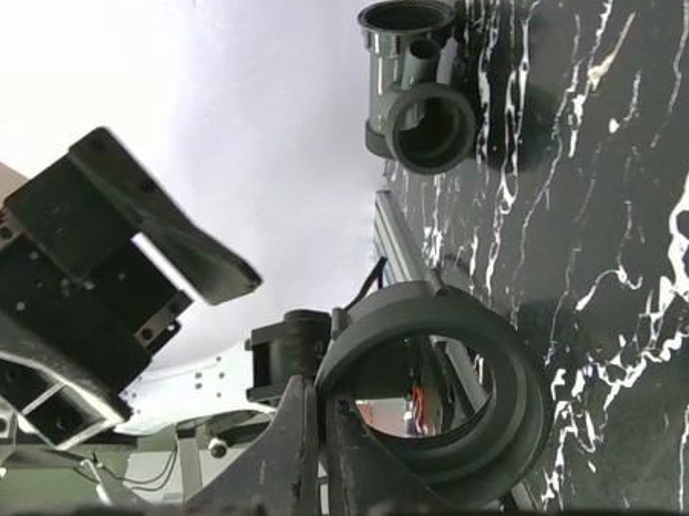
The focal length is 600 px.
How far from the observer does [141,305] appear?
0.285 m

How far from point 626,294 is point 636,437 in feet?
0.176

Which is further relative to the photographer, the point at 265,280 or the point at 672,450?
the point at 265,280

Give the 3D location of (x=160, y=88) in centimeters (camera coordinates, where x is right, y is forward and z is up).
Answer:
(-21.4, 70.6, 19.6)

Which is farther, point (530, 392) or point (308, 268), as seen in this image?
point (308, 268)

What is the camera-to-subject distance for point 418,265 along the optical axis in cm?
58.1

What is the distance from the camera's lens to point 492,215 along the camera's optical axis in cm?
37.4

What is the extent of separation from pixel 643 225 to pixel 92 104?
2.143 feet

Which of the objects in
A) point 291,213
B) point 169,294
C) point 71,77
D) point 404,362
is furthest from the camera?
point 291,213

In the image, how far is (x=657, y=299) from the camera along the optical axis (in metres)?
0.210

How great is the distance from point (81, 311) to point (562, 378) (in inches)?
8.90

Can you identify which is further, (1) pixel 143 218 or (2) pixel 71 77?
(2) pixel 71 77

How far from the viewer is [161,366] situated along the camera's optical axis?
858mm

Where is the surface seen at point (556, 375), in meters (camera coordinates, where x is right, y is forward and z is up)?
(0.103, 0.288, -0.057)

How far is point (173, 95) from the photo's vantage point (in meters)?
0.711

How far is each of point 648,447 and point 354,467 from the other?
0.567ft

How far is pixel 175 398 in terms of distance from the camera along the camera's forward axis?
56.0cm

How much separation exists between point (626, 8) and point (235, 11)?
20.91 inches

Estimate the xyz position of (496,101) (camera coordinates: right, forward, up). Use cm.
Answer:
(8.9, 36.2, 9.1)

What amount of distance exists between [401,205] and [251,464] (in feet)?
1.879

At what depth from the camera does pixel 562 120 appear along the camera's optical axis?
0.280 meters

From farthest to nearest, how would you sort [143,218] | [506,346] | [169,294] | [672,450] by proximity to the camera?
[169,294], [143,218], [672,450], [506,346]

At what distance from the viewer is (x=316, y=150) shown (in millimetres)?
762
